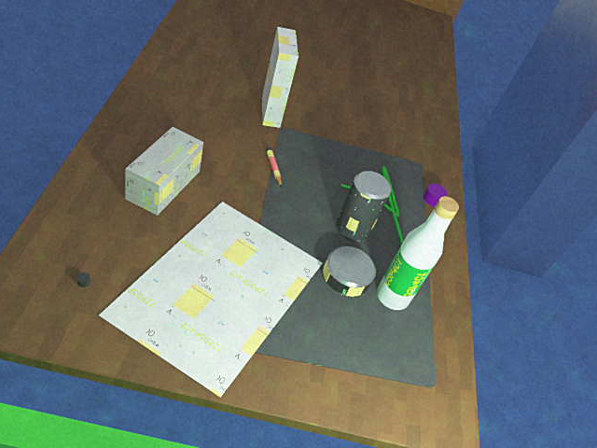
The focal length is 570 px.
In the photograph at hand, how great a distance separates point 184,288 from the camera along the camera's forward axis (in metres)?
0.881

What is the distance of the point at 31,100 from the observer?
221.9cm

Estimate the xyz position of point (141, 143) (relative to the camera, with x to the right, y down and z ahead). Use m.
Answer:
(-0.291, -0.150, 1.071)

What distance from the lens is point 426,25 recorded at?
5.468 ft

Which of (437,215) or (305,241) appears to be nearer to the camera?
(437,215)

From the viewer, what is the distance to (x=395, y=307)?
37.00 inches

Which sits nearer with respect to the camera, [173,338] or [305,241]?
[173,338]

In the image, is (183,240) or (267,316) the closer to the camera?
(267,316)

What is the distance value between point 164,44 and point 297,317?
29.30 inches

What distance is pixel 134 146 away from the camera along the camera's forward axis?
3.486 feet

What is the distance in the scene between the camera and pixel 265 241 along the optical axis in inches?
38.56

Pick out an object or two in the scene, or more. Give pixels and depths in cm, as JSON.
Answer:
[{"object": "cylinder", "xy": [434, 194], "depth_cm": 112.3}, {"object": "box", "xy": [163, 170], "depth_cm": 93.7}, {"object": "bottle", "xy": [416, 257], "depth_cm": 84.6}, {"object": "marker", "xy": [273, 165], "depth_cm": 109.4}]

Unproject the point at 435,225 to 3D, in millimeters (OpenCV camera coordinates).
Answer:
(198, 2, 812)

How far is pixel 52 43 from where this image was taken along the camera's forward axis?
2.474 m

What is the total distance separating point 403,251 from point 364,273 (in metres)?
0.095

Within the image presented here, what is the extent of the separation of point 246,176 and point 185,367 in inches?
15.91

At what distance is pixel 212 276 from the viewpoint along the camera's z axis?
907 millimetres

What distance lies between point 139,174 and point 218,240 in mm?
165
